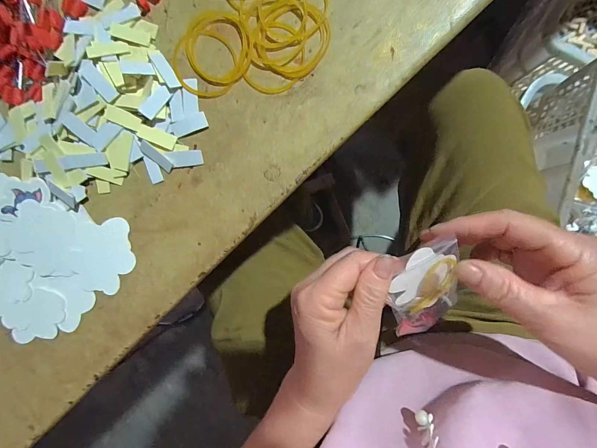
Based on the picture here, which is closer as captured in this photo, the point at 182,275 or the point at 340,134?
the point at 340,134

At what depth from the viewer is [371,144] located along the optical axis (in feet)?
3.00

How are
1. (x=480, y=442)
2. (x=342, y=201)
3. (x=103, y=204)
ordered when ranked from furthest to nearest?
(x=342, y=201), (x=103, y=204), (x=480, y=442)

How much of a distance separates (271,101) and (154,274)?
161mm

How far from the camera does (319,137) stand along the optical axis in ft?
0.68

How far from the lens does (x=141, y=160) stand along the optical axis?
0.756ft

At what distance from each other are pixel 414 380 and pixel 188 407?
3.818 ft

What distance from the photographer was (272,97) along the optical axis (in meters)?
0.21

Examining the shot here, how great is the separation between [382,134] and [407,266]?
785 millimetres

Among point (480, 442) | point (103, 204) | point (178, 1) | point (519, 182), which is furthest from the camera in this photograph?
point (519, 182)

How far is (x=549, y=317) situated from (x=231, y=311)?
275 millimetres

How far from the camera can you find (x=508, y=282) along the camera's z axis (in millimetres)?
175

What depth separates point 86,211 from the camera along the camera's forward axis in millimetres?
242

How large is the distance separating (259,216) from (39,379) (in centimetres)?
23.9

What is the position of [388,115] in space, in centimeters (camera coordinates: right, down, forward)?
(27.8, -33.4, 88.6)

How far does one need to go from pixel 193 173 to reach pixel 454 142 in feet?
0.92

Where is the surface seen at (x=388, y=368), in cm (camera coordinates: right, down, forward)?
(8.5, 13.6, 27.7)

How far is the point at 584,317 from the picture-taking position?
162mm

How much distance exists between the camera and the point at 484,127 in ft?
1.02

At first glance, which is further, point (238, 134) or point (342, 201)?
point (342, 201)

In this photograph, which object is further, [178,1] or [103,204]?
[103,204]

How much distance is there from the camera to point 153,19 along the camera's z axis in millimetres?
220

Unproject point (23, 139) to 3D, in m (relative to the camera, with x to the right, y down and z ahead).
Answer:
(-0.216, -0.067, 0.236)
